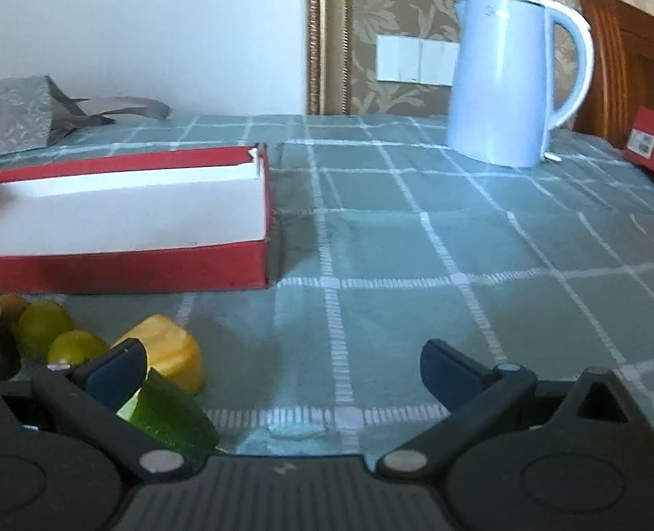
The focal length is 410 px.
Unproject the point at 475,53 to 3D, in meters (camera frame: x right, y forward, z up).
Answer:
(0.203, 0.472, 0.273)

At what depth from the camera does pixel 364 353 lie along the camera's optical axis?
218 mm

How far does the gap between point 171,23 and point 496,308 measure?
0.80 m

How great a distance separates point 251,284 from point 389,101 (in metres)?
0.62

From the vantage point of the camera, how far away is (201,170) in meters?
0.39

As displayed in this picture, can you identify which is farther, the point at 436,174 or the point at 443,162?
the point at 443,162

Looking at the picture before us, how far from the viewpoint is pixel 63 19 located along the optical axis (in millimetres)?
641

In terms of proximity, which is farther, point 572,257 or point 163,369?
point 572,257

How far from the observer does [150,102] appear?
0.61 metres

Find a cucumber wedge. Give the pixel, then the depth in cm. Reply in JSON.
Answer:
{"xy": [171, 417], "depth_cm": 12.6}

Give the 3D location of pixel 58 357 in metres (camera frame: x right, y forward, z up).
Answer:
(-0.122, 0.160, -0.045)

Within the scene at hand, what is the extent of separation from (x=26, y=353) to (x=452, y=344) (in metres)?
0.23

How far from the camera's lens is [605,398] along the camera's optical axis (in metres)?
0.07

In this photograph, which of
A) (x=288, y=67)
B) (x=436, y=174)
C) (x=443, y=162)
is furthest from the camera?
(x=288, y=67)

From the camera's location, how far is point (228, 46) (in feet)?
2.42

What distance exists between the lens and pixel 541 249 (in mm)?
319

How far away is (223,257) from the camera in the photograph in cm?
23.9

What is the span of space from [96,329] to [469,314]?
8.89 inches
